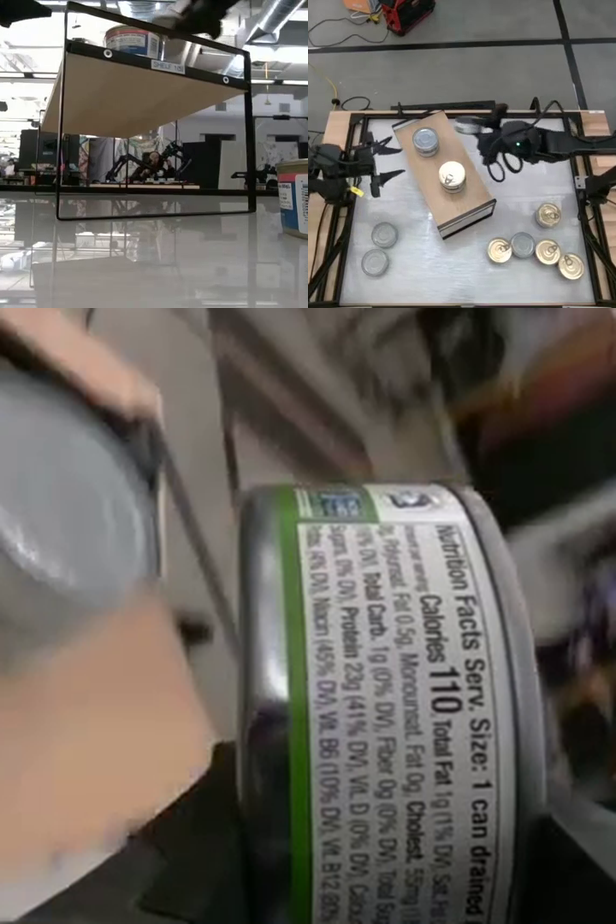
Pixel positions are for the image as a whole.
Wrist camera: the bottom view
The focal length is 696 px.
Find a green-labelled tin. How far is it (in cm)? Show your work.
Position in the image: (382, 731)
Edge pixels: (240, 747), (543, 747)
Size in pixels = 543 - 240 = 303 px
True size: about 3.6 cm
Depth = focal length * true size / size in pixels = 696 * 3.6 / 303 = 8.3 cm
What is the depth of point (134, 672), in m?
0.333
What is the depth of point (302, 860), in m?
0.081
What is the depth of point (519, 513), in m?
4.786
